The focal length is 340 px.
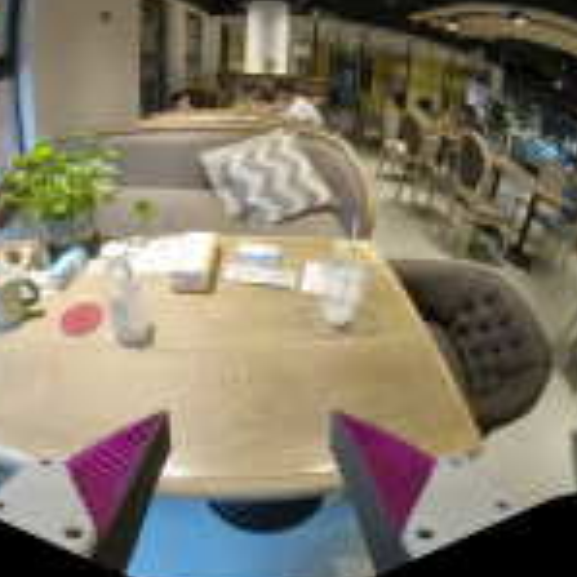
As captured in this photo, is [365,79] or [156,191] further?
[365,79]

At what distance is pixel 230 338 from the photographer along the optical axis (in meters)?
0.557

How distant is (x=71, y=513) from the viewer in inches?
2.48

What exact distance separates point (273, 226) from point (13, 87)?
182.7 centimetres

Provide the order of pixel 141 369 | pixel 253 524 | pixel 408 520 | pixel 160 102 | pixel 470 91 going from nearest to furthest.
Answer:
1. pixel 408 520
2. pixel 141 369
3. pixel 253 524
4. pixel 160 102
5. pixel 470 91

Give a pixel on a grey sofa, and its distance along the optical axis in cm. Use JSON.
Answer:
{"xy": [172, 160], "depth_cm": 154.8}

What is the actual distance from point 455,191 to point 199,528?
9.002ft

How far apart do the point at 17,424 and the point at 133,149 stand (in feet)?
5.004

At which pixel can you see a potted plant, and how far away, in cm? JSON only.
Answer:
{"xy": [60, 183], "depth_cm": 59.8}

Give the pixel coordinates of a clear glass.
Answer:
[338,288]

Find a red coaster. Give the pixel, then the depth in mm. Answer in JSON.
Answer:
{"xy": [83, 319], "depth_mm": 542}

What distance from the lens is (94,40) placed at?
1.836 meters

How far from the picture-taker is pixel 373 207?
1275 mm

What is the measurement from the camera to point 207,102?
3.528 metres

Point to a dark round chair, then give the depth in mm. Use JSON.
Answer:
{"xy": [485, 331], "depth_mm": 883}

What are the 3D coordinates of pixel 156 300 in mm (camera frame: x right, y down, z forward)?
(-251, 22, 616)

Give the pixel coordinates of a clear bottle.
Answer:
[118, 292]

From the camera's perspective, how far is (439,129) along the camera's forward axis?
10.935ft

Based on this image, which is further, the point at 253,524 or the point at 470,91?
the point at 470,91

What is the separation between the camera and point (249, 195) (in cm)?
139.2

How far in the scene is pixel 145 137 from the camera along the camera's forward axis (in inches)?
58.54

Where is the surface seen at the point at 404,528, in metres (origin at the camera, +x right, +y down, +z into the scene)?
(0.033, 0.064, 0.069)

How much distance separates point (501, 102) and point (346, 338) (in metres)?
6.705
